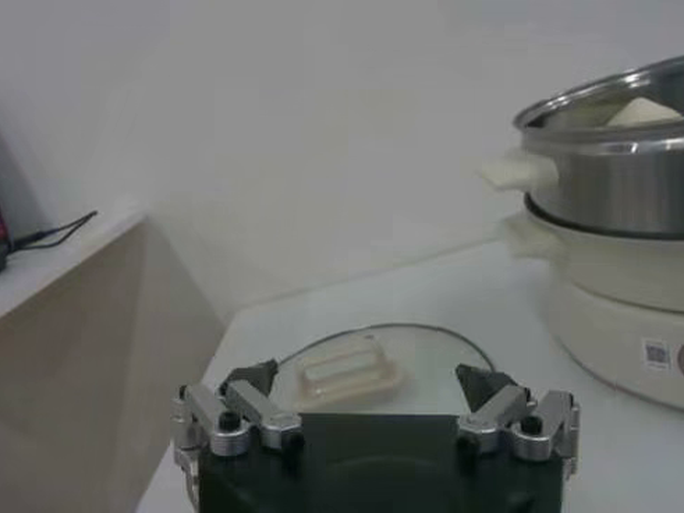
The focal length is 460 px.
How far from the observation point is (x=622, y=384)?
1.174 feet

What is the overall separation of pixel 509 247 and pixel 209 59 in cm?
48.3

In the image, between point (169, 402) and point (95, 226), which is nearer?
point (95, 226)

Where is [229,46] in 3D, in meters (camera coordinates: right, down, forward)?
(-0.153, -0.285, 0.625)

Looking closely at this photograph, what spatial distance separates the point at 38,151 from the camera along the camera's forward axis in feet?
2.259

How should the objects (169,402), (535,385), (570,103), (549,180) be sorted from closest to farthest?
(549,180) < (535,385) < (570,103) < (169,402)

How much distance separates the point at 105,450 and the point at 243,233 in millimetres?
531

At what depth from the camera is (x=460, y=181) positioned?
0.676 meters

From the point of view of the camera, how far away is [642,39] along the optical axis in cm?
60.1

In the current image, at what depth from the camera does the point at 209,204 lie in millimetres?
706

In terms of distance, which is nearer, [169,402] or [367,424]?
[367,424]

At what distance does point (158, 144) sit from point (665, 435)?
682 mm

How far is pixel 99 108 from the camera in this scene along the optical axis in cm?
66.2

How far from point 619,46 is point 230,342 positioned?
670mm

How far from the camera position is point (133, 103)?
0.658 m

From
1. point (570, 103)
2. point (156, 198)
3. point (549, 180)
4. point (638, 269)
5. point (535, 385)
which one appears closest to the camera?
point (638, 269)

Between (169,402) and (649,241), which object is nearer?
(649,241)

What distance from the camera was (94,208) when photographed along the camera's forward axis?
716 mm

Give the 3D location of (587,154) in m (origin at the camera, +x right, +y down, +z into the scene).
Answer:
(0.162, -0.068, 0.298)

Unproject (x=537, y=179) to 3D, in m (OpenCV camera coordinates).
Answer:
(0.146, -0.058, 0.338)

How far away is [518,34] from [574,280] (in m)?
0.397

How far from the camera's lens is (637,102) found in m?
0.425

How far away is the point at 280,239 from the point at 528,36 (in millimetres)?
451
